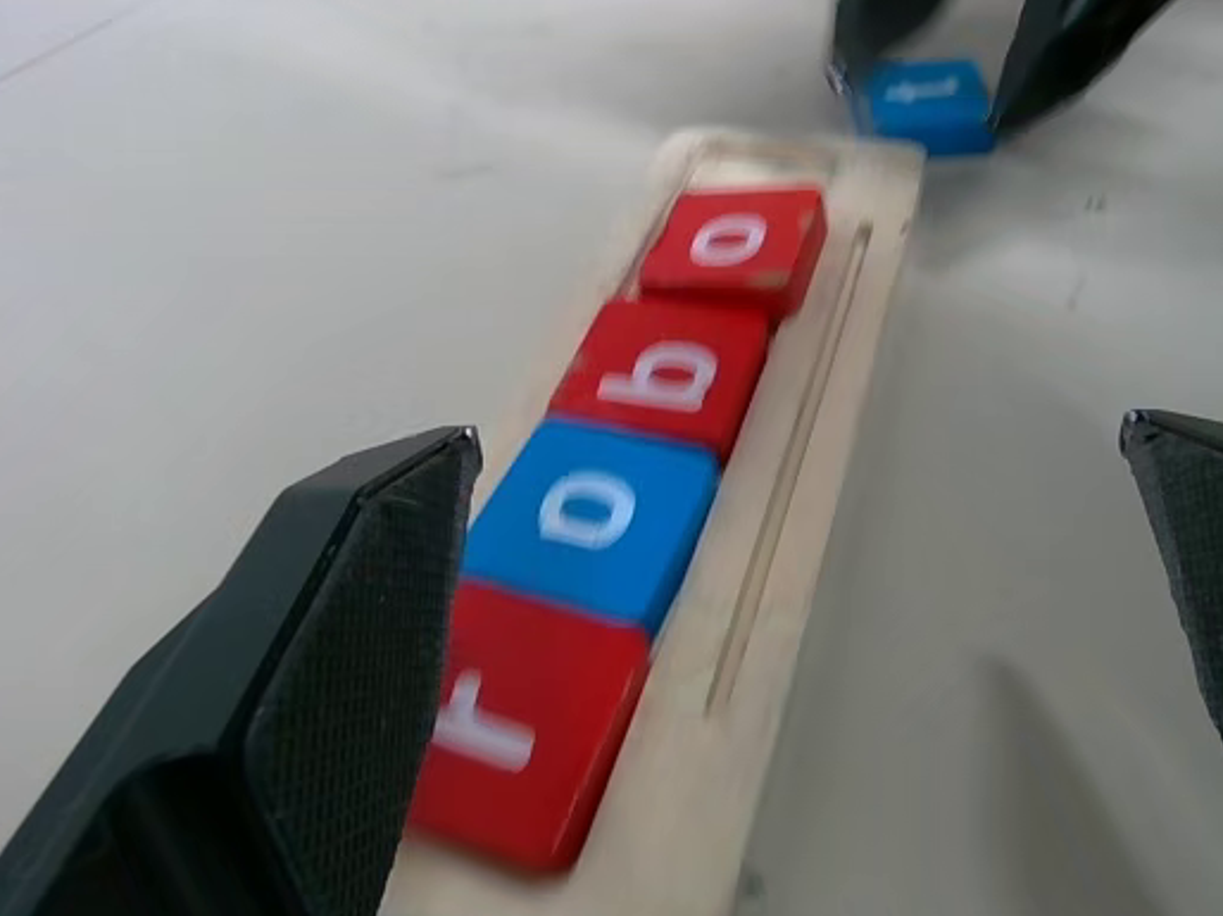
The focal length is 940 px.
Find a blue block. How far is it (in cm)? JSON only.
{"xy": [591, 524], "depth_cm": 13.8}
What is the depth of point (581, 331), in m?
0.180
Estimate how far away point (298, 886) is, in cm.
6.2
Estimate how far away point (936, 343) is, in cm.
17.1
